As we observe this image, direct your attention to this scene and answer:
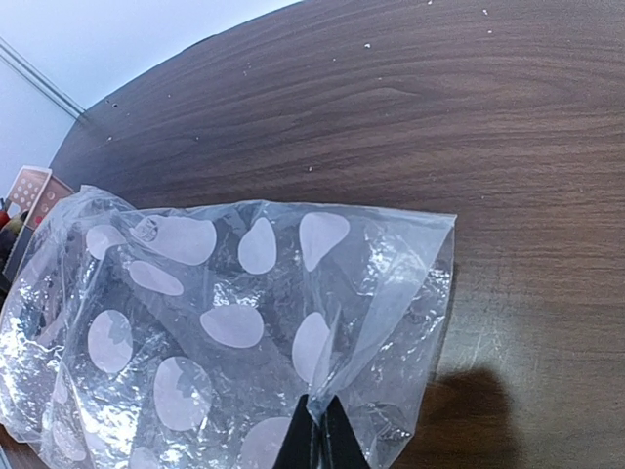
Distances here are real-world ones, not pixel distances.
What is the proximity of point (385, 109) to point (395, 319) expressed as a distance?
140 millimetres

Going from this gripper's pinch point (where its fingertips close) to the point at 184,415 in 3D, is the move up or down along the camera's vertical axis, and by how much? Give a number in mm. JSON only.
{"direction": "down", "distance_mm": 43}

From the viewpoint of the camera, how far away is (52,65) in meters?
0.55

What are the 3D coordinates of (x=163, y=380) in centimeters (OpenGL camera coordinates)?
(-8.5, -8.1, -15.6)

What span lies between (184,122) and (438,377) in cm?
33.8

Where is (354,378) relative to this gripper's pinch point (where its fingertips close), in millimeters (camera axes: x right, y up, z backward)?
(15, -12, -49)

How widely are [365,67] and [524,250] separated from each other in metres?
0.19

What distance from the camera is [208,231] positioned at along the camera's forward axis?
21.4 cm

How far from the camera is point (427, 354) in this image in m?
0.14

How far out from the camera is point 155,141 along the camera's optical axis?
1.132ft

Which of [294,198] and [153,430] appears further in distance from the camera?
[294,198]

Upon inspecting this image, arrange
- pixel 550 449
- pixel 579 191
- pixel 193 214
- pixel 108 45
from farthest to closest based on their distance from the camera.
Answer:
1. pixel 108 45
2. pixel 193 214
3. pixel 579 191
4. pixel 550 449

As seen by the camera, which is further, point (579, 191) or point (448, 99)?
point (448, 99)

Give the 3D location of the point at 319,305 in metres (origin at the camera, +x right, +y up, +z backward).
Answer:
(0.001, -0.036, -0.164)

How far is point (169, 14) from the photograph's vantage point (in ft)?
1.41

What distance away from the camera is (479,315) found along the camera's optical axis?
13.5 centimetres

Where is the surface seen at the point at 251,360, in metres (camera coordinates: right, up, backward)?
(-0.034, -0.066, -0.160)

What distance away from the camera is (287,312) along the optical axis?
16.9 cm

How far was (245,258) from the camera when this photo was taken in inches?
7.53

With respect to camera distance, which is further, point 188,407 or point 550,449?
point 188,407

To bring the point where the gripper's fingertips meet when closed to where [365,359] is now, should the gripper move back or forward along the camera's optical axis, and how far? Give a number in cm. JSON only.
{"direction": "forward", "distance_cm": 5.2}

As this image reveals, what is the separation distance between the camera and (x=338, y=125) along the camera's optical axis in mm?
225

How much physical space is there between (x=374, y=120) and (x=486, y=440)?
0.20 meters

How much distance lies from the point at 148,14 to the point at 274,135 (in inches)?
16.95

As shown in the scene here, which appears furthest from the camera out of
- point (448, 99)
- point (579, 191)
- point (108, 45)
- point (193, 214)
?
point (108, 45)

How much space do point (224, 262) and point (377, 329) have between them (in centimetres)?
9.9

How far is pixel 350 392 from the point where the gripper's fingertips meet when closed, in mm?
50
